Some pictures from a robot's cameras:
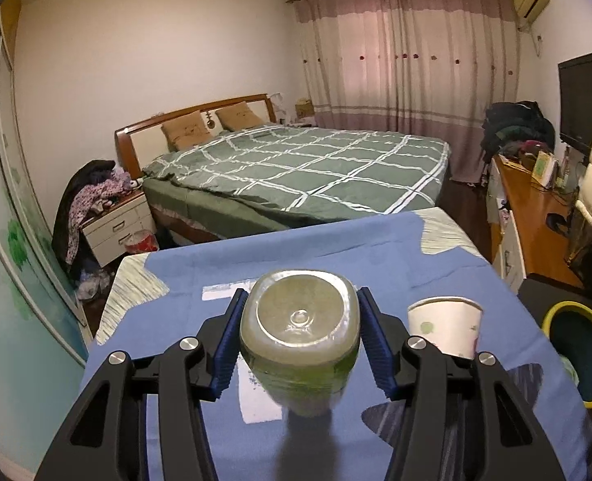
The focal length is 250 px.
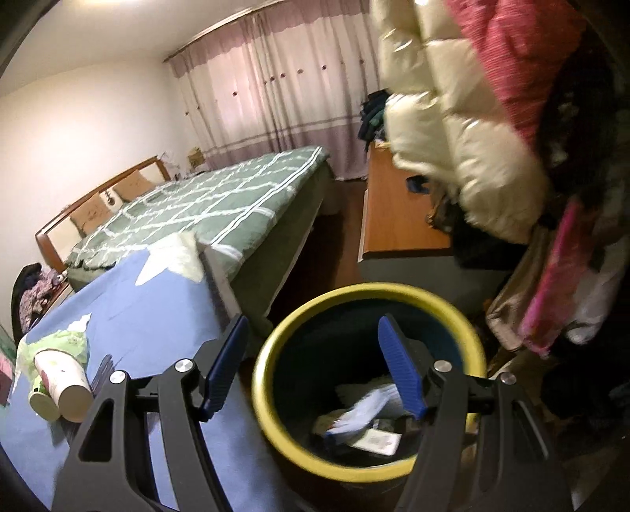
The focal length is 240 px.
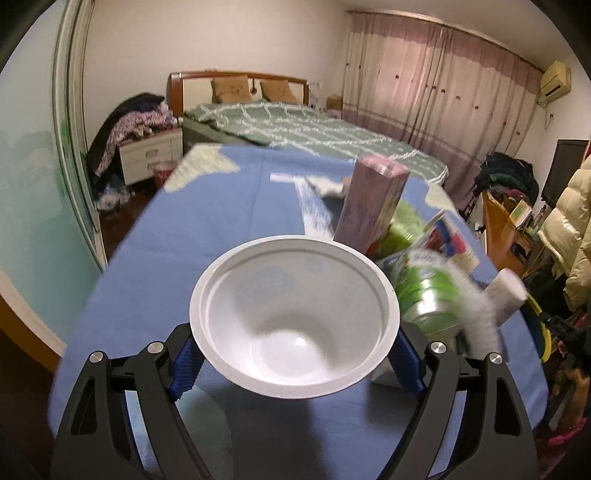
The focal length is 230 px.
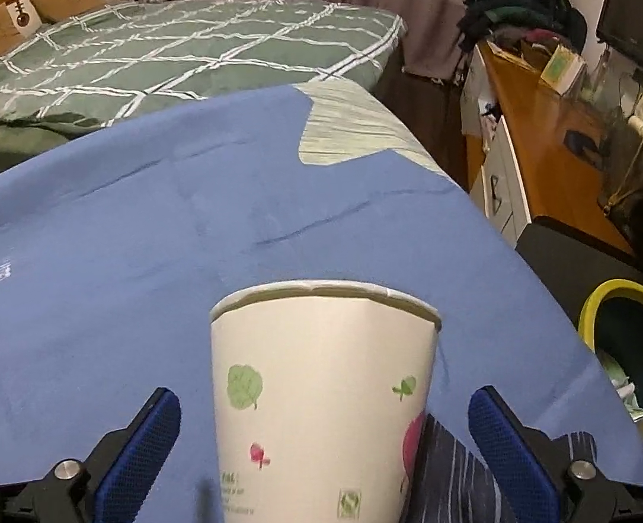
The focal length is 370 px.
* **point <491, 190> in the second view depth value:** 0.18 m
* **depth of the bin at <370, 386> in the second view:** 0.35 m
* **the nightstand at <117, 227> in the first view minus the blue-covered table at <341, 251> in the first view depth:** 1.17 m
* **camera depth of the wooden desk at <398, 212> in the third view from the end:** 0.74 m
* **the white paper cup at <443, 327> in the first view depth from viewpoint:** 0.20 m
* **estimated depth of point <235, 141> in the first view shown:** 2.15 m
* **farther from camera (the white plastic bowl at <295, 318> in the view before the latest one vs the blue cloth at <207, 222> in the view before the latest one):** the blue cloth
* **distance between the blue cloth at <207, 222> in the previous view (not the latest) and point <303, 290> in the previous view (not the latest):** 0.21 m
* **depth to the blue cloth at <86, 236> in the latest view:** 0.20 m
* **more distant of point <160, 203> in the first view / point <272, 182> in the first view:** point <160, 203> in the first view
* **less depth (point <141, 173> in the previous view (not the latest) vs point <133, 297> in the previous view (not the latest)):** point <133, 297> in the previous view (not the latest)
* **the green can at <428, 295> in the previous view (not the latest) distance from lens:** 0.13 m
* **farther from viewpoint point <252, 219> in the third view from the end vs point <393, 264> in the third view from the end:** point <252, 219> in the third view from the end
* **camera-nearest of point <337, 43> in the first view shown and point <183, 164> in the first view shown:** point <183, 164> in the first view shown
